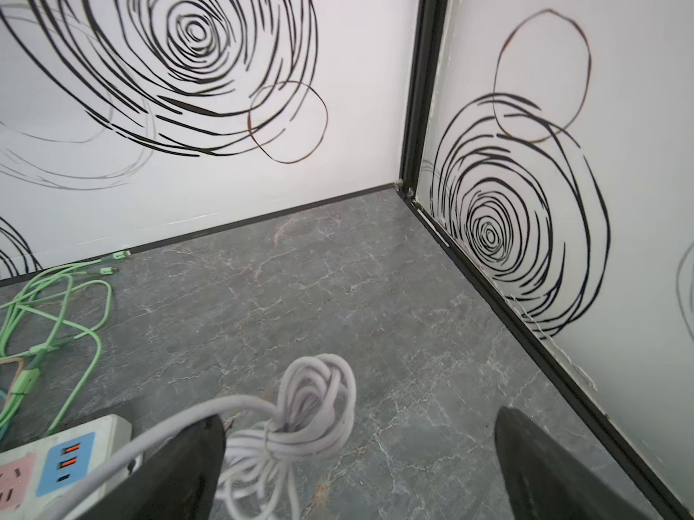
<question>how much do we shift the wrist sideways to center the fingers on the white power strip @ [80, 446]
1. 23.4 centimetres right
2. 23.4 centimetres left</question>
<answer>2</answer>
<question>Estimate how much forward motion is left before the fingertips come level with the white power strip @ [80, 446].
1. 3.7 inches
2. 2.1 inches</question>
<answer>1</answer>
